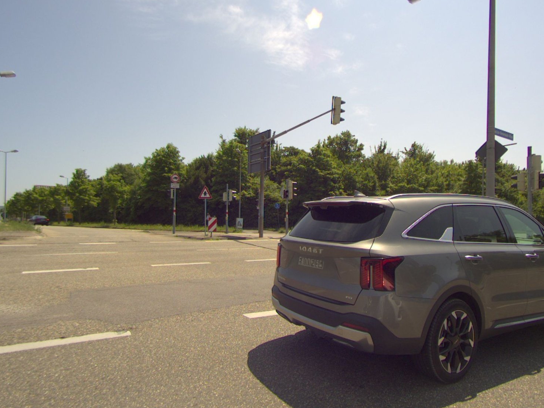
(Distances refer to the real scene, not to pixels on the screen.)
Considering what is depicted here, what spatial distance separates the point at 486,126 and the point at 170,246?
11.5 metres

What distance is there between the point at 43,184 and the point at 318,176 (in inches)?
2236

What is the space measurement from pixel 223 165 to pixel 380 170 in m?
18.7

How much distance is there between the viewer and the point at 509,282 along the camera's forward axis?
3.87m

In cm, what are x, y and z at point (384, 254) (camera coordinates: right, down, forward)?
(92, 39, 300)

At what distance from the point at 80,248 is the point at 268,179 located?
31171 mm

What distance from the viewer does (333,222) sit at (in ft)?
9.48

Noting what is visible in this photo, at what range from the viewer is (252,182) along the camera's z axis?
41023mm

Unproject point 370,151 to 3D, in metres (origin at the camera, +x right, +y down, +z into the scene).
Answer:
(12.69, -6.50, 47.12)

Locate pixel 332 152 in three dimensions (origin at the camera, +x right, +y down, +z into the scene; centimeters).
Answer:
(796, -645, 4790)

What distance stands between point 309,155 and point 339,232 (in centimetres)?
3658

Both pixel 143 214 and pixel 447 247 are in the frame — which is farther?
pixel 143 214

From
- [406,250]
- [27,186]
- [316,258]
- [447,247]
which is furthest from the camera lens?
[27,186]

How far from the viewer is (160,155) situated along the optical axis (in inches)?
1826

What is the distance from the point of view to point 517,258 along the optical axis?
4003mm

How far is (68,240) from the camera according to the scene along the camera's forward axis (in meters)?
15.5

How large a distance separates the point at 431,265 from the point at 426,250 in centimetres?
14

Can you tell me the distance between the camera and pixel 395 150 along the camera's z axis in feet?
158

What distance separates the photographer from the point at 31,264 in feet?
29.5

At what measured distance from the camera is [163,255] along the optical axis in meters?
11.3

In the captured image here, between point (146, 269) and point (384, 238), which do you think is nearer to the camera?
point (384, 238)

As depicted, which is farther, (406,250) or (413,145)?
(413,145)

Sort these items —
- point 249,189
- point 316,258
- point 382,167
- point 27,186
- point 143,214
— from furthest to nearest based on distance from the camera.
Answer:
1. point 27,186
2. point 143,214
3. point 382,167
4. point 249,189
5. point 316,258
